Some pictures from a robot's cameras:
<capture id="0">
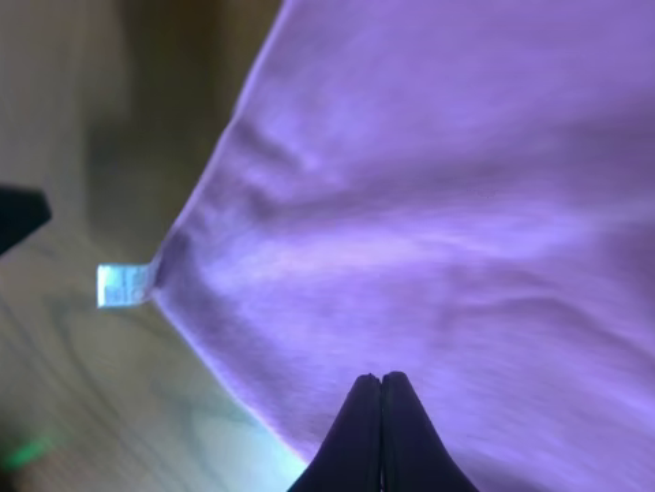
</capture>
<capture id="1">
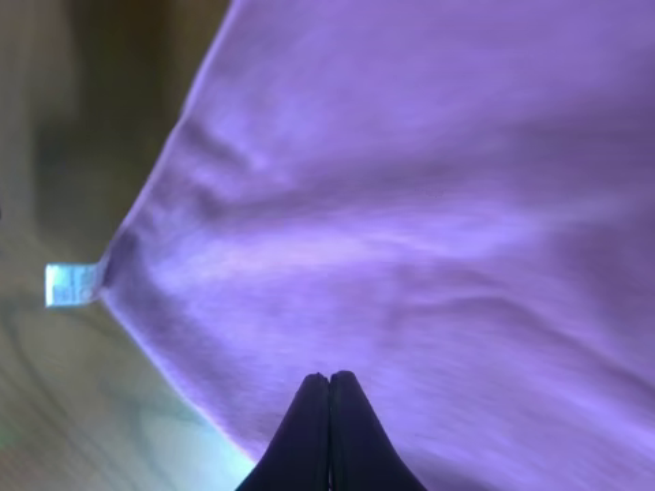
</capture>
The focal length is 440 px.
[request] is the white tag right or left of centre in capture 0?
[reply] Left
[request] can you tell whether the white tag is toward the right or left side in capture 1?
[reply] Left
